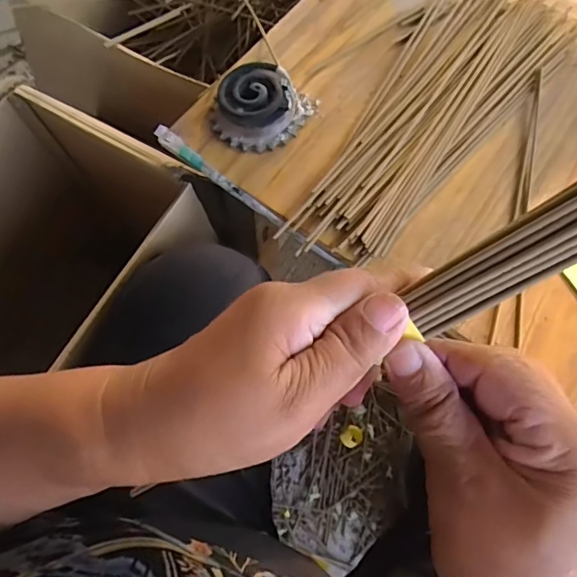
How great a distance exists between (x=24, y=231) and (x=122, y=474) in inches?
23.77

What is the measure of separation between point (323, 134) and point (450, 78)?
133 millimetres

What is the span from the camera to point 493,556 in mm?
157

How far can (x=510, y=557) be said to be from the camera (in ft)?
0.51

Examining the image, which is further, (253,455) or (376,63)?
(376,63)

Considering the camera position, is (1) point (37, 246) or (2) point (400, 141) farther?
(1) point (37, 246)

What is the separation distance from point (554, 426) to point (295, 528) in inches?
25.65

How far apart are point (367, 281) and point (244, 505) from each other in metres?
0.32

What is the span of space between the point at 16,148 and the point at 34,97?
0.11 metres

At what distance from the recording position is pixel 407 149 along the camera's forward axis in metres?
0.44

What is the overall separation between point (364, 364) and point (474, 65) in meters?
0.41

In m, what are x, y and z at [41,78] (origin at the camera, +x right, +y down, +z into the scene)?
(-0.324, -0.275, 0.658)

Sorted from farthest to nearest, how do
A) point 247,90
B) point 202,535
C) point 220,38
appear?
point 220,38, point 247,90, point 202,535

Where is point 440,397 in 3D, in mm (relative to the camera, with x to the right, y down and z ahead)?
(55, 39, 179)

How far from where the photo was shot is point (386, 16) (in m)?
0.51

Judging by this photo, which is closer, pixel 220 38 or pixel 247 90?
pixel 247 90

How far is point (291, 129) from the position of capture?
1.494 ft

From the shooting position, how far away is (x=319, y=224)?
42.3 centimetres

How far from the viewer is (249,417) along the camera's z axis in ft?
0.55

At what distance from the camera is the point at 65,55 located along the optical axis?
604 millimetres

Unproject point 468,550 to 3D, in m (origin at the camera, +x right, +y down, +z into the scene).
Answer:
(0.059, 0.085, 0.161)

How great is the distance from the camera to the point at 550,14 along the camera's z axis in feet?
1.63

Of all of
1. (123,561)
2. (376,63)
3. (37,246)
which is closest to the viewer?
(123,561)
